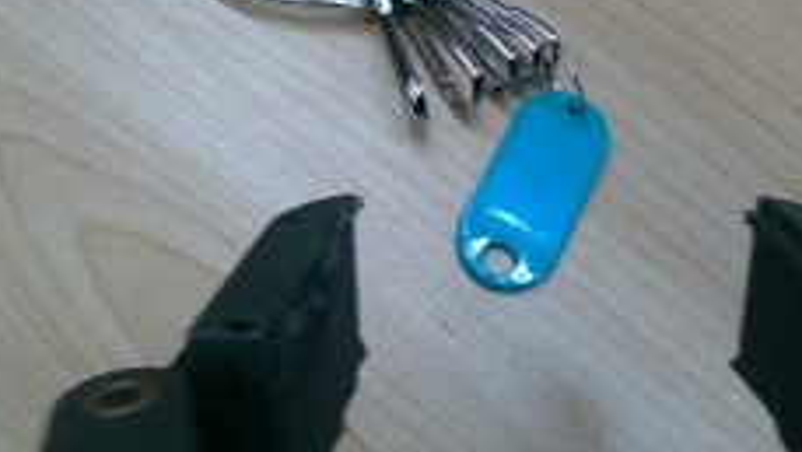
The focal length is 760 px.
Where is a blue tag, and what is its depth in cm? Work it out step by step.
Position in the image: (534, 194)
Edges: (489, 169), (580, 214)
Span in pixels = sqrt((580 - 489)**2 + (214 - 169)**2) = 102 px
Physical span ~ 2.1 cm
Depth = focal length * physical span / span in pixels = 760 * 2.1 / 102 = 15.6 cm
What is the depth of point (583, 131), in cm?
16.7
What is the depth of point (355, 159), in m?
0.162
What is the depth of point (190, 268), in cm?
14.9
